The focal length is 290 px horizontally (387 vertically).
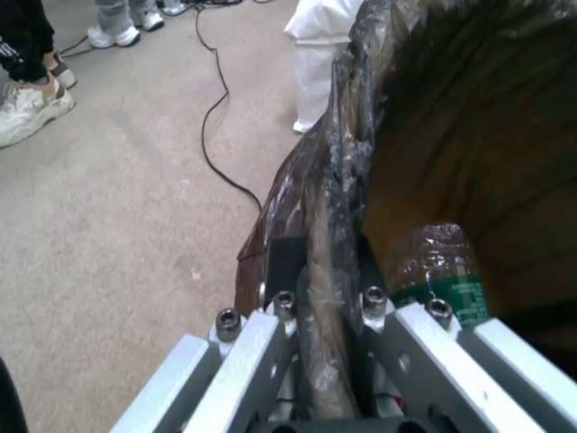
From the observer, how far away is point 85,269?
0.683 meters

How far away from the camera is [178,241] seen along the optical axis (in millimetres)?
712

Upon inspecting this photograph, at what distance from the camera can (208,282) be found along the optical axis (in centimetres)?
64.0

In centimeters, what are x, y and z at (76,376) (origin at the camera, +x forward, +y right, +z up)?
(54.1, -39.4, -22.1)

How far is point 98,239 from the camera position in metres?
0.736

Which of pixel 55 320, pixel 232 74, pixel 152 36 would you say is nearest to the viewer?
pixel 55 320

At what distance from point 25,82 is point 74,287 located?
0.751 m

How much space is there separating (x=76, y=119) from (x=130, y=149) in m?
0.321

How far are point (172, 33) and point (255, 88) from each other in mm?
705

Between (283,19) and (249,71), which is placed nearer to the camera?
(249,71)

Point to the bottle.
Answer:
[448, 270]

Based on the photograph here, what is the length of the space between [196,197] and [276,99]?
43.1 centimetres

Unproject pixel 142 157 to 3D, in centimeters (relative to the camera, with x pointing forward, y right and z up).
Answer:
(92.0, -45.7, 14.1)

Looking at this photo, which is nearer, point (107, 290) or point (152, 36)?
point (107, 290)

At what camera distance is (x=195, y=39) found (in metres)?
1.450

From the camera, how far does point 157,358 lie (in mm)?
551

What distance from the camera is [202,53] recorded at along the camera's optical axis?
4.393 ft

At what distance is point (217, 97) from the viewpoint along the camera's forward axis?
3.619ft
